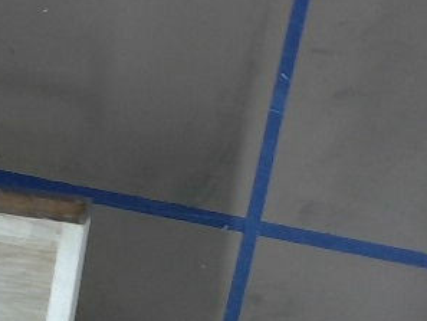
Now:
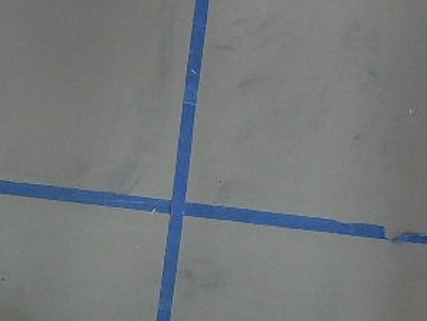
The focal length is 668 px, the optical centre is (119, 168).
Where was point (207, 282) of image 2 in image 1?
[277, 311]
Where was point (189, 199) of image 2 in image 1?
[265, 218]
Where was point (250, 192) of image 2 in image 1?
[335, 216]
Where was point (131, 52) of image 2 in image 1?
[216, 49]
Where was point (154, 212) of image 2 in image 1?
[226, 229]
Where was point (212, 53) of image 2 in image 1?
[307, 58]
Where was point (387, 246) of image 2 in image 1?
out of view
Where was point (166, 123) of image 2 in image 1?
[248, 132]
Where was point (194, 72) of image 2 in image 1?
[285, 77]
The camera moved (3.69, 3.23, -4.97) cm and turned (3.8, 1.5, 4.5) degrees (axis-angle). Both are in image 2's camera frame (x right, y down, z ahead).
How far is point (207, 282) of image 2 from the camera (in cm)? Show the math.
Same point in image 1: (277, 311)
Lens distortion: small
With the camera's turn undone = (277, 311) rotated by (-3.8, -1.5, -4.5) degrees = (274, 345)
Parallax in x = 274 − 207 = 67 px
Pixels from centre = 274 − 119 = 155 px
Depth = (focal length × move right − pixels from centre × move ahead) / parallax = (668 × 3.69 − 155 × (-4.97)) / 67 = (2464.92 − (-770.35)) / 67 = 3235.27 / 67 = 48.3 cm
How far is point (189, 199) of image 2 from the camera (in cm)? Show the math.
Same point in image 1: (265, 218)
Lens distortion: small
With the camera's turn undone = (265, 218) rotated by (-3.8, -1.5, -4.5) degrees = (253, 251)
Parallax in x = 253 − 189 = 64 px
Pixels from centre = 253 − 119 = 134 px
Depth = (focal length × move right − pixels from centre × move ahead) / parallax = (668 × 3.69 − 134 × (-4.97)) / 64 = (2464.92 − (-665.98)) / 64 = 3130.9 / 64 = 48.9 cm
